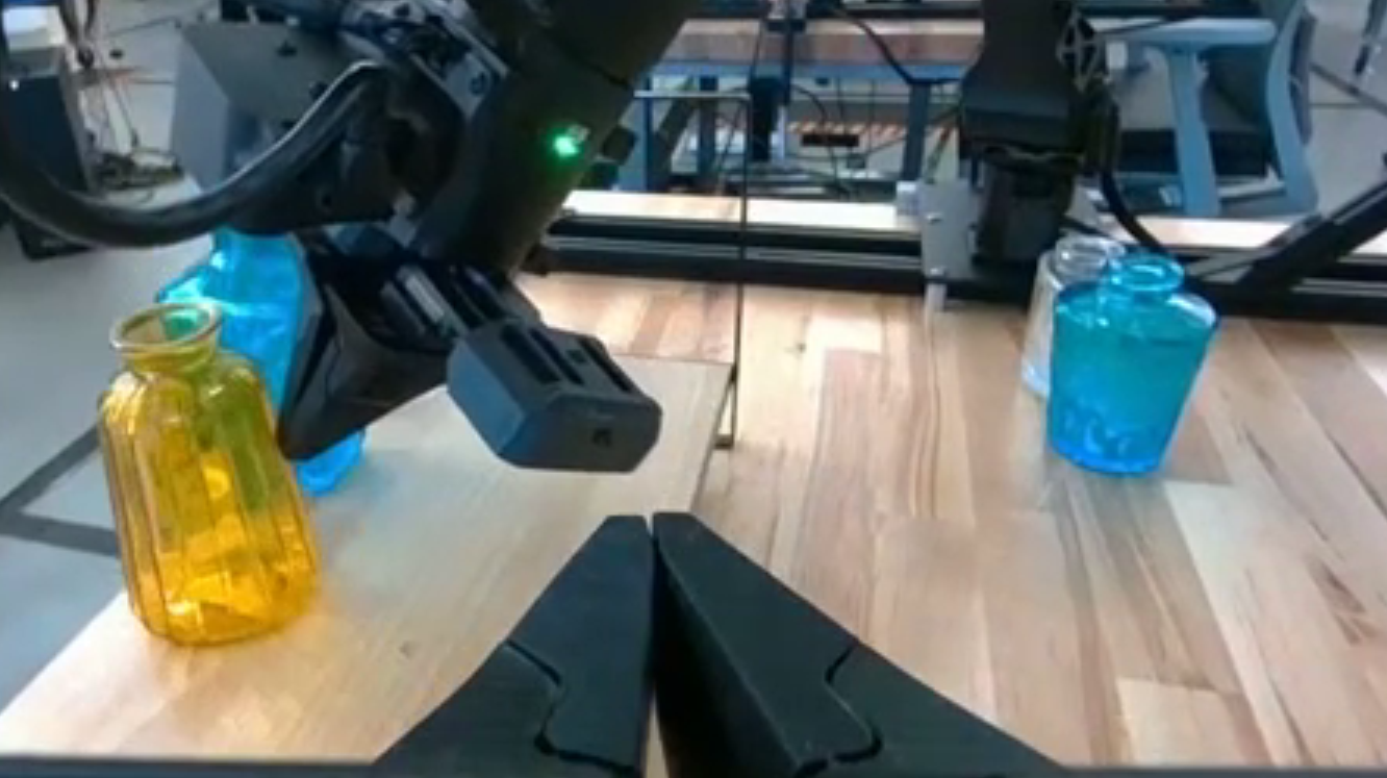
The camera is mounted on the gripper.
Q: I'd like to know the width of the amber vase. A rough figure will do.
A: About 0.05 meters.
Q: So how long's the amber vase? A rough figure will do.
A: About 0.12 meters.
